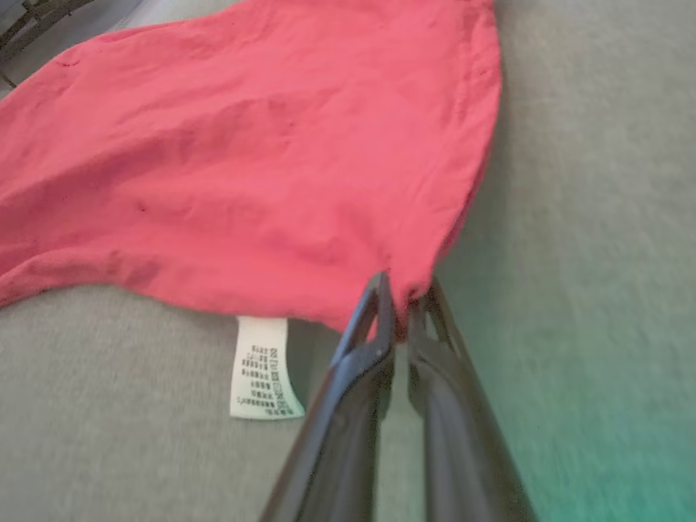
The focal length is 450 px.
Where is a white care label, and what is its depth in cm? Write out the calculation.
Pixel: (264, 399)
Opposite edges: (267, 318), (267, 419)
Span in the image = 419 - 318 = 101 px
True span ≈ 3.1 cm
Depth = focal length × true span / span in the image = 450 × 3.1 / 101 = 13.8 cm
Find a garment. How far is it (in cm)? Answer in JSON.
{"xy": [227, 161], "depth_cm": 20.3}
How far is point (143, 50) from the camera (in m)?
0.285
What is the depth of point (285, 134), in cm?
19.9
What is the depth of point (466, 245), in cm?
14.7
